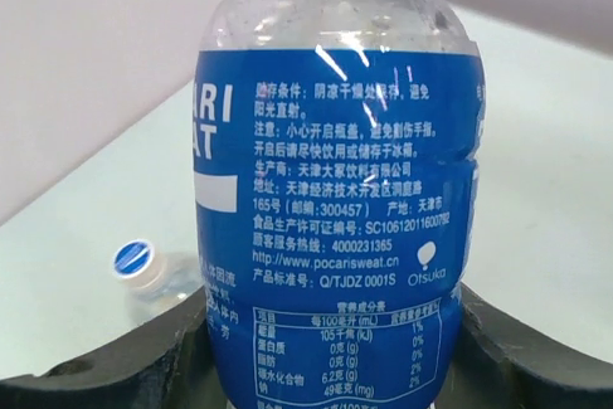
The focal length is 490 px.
If you nudge a selection box from the cap at (139, 264) to the blue-labelled bottle at (340, 95) on this image using arrow keys, do you press right or left?
Right.
Which is nearer to bumping into the top border of the picture: the blue-labelled bottle at (340, 95) or the cap at (139, 264)?
The blue-labelled bottle.
Would pulling the cap at (139, 264) to the left bring it closer to the centre of the photo?
No.
If the image is covered over from the bottom upward, is the cap at (139, 264) hidden before the blue-labelled bottle at (340, 95)?
Yes.
